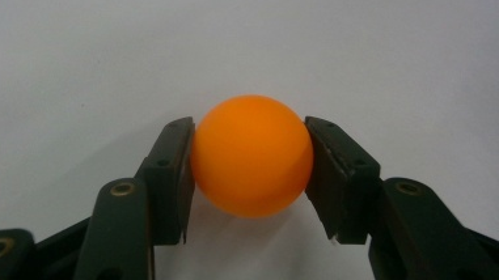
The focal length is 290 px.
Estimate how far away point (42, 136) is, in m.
0.114
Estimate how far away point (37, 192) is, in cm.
10.4
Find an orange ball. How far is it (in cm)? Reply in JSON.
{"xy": [253, 152], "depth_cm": 6.7}
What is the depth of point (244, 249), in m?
0.108
